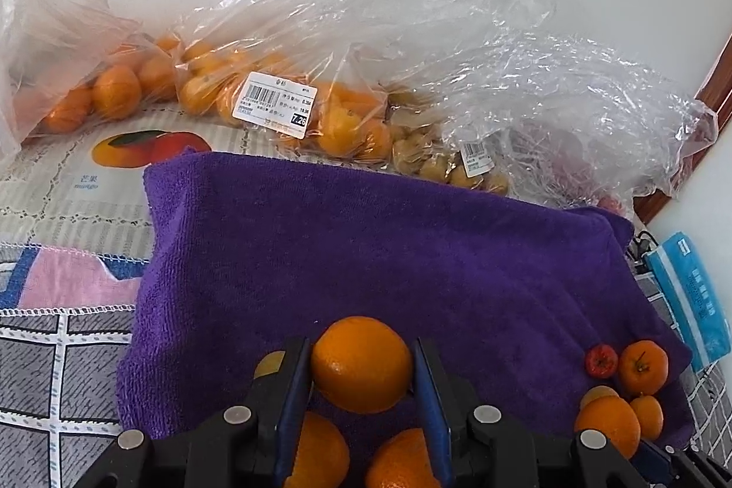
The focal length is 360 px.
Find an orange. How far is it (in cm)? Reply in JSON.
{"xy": [361, 364], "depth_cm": 10.2}
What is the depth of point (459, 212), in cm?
21.9
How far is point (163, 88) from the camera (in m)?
0.22
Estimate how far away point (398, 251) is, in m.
0.20
